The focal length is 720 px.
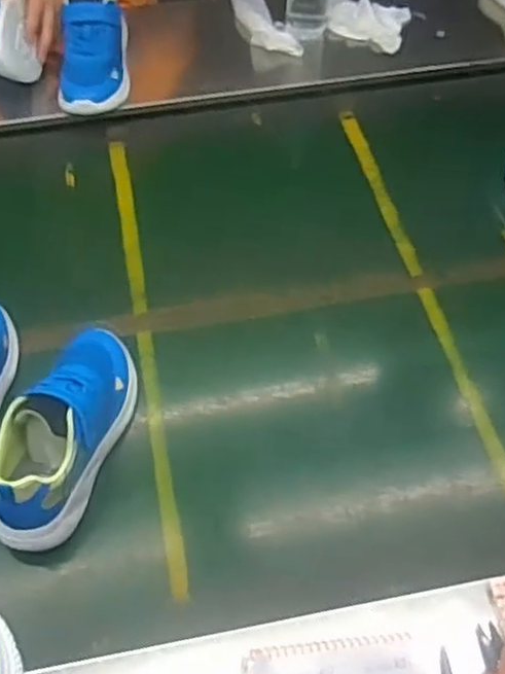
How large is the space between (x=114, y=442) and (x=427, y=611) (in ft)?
1.13

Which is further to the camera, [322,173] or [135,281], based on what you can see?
[322,173]

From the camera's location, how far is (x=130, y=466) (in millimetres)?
750

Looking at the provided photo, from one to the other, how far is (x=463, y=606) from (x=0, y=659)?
413 millimetres

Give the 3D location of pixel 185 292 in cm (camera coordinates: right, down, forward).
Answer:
(-10.5, -6.6, 111.6)

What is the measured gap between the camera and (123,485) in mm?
744

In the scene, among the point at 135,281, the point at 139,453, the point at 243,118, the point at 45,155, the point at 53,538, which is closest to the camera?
the point at 53,538

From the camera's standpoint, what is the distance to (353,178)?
1104 mm

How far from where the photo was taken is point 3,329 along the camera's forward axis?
0.79m

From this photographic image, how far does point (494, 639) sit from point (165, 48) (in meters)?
1.09

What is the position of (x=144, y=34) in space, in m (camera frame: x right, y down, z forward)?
(-0.189, -0.519, 1.279)

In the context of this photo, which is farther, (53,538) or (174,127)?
(174,127)

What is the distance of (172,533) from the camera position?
2.241 feet

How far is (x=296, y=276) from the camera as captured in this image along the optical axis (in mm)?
1136

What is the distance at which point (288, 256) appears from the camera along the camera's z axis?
113.3 centimetres

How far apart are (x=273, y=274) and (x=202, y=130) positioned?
0.781 ft

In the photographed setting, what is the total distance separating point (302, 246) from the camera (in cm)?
113.0

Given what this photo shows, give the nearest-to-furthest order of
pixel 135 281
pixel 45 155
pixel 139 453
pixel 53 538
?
pixel 53 538 < pixel 139 453 < pixel 135 281 < pixel 45 155

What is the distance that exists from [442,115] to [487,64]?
0.15 meters

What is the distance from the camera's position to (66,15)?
102.9 centimetres

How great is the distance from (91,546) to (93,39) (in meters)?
0.70

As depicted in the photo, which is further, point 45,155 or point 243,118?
point 243,118

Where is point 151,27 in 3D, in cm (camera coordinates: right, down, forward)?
(-17.7, -53.1, 128.0)
